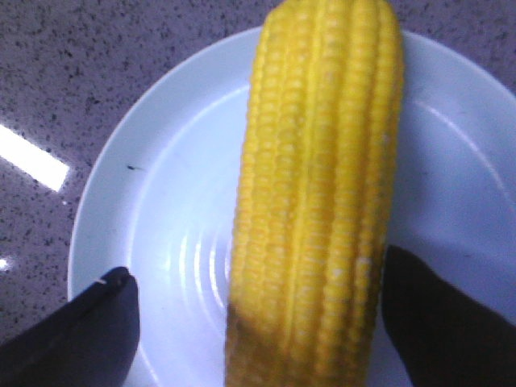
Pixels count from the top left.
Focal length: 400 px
How far are the fingers' ends from the corn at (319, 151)? Tell me briefly. -> 4.4 cm away.
The plate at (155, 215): how far in front of the fingers, along the direction the hand points? Tell me briefly. -> About 6.3 cm, forward only.
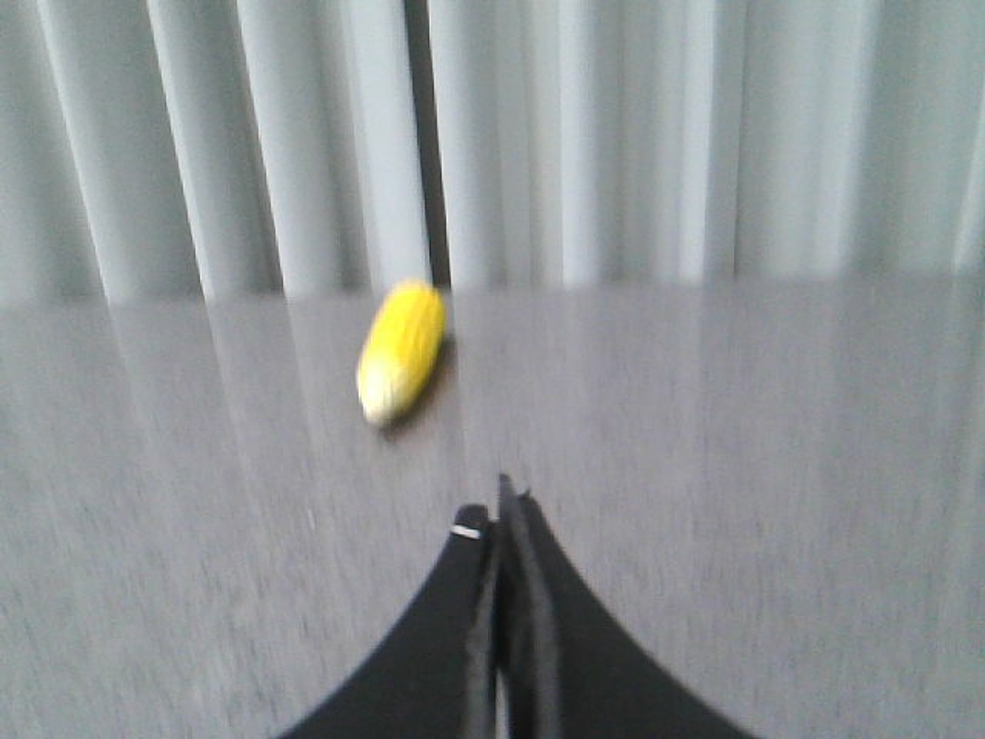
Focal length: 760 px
How far are the fingers' ends from the corn? Tell me briefly. -> 39.8 cm away.
